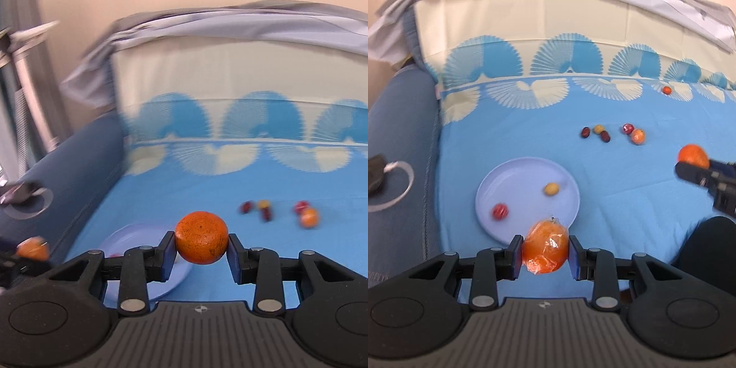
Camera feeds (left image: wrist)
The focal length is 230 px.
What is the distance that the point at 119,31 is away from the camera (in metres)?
0.686

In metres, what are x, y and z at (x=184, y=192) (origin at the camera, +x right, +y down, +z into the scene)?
(0.002, 0.021, 0.612)

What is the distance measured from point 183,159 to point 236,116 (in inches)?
8.55

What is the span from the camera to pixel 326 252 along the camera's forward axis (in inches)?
14.12

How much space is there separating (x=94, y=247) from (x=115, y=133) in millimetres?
408

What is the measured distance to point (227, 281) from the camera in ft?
1.210

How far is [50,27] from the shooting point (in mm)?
597

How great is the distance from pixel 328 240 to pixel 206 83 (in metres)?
0.563

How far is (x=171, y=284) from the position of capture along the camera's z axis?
0.372 meters

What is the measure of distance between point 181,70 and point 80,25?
1.996ft

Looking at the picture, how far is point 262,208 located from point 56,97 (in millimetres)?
1095

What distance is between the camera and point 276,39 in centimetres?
55.9

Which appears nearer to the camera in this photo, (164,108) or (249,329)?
(249,329)

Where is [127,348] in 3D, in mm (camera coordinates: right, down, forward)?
(-13, 37, 41)

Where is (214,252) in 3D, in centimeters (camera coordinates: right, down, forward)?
(1.7, 3.9, 12.7)

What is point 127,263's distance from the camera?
8.5 cm

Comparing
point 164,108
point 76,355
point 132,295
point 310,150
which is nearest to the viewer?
point 76,355

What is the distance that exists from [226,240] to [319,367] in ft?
0.331

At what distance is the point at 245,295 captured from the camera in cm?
33.8

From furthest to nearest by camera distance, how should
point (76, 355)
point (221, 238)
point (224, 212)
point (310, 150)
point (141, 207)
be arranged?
point (310, 150) > point (141, 207) > point (224, 212) > point (221, 238) > point (76, 355)

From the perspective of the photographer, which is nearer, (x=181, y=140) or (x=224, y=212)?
(x=224, y=212)

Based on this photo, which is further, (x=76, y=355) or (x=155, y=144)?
(x=155, y=144)

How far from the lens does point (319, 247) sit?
37.4 cm
